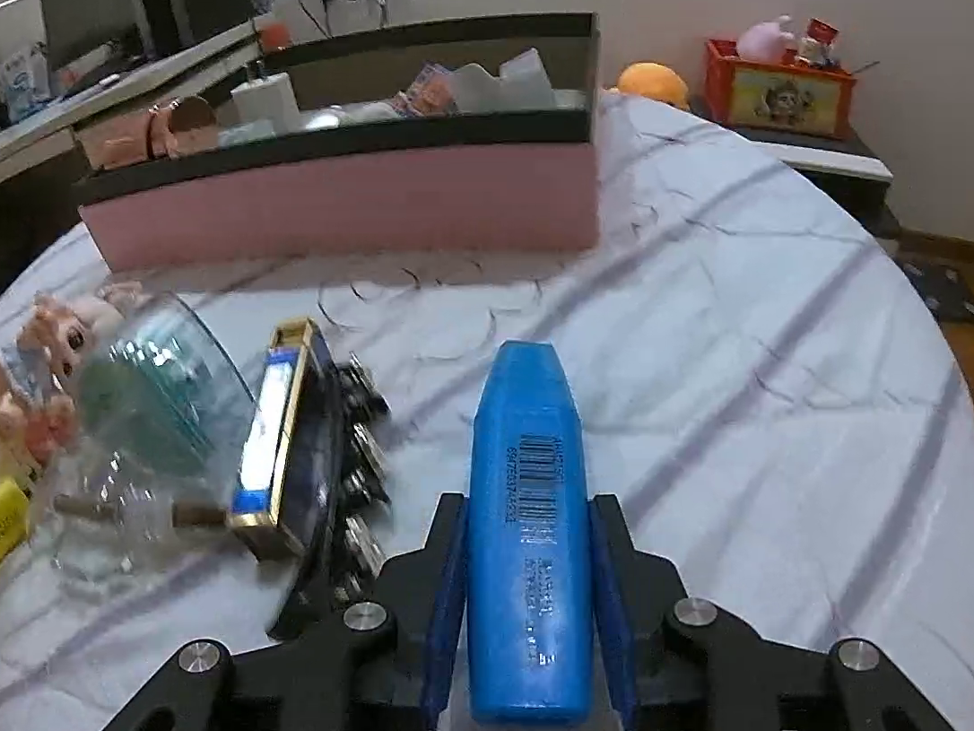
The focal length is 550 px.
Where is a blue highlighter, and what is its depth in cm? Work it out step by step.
Pixel: (526, 529)
Edges: (468, 533), (590, 533)
Size in the image = 590 - 468 = 122 px
Actual size: about 2.5 cm
Distance = focal length * actual size / size in the image = 550 * 2.5 / 122 = 11.3 cm
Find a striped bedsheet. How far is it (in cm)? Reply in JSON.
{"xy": [715, 387], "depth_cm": 15.7}
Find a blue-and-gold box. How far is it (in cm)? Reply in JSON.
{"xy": [275, 432], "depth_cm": 13.9}
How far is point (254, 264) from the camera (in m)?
0.232
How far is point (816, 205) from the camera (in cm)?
23.0
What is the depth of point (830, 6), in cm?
95.8
